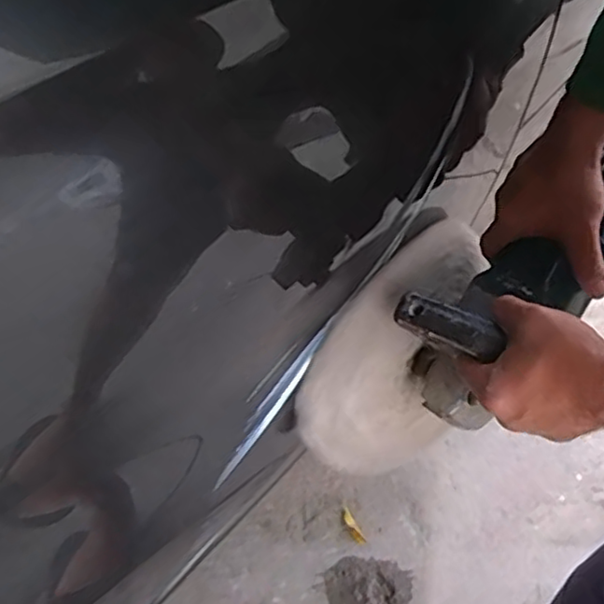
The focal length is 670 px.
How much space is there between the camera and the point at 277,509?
3.360 feet

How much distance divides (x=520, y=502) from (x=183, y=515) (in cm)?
68.4

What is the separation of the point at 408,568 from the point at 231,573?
0.258 meters

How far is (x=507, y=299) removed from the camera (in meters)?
0.460

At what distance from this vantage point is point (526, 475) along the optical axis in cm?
105.2

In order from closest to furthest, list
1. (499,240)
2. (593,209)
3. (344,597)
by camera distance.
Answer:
(593,209), (499,240), (344,597)

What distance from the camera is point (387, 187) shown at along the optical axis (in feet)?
1.749

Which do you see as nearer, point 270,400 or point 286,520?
point 270,400

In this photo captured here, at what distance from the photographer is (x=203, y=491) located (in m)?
0.528

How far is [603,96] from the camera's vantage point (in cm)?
46.6

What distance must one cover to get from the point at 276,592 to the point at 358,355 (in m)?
0.550

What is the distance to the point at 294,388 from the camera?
22.03 inches

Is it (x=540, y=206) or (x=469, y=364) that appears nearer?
(x=469, y=364)

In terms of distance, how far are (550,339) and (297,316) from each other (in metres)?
0.200

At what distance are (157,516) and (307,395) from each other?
15.2 cm

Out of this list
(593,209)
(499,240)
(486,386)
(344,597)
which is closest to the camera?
(486,386)

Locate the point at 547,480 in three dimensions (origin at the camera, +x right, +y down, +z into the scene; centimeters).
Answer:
(39.6, 28.8, 104.7)

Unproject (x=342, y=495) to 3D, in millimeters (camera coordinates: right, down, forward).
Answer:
(62, 297, 1017)

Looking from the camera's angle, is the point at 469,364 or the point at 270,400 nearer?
the point at 469,364

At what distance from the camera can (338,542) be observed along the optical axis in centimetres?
98.3

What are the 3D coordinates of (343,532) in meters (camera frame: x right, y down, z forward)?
(0.062, 0.345, 0.987)

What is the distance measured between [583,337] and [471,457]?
2.275 ft

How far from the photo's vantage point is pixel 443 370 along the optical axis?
0.572 meters
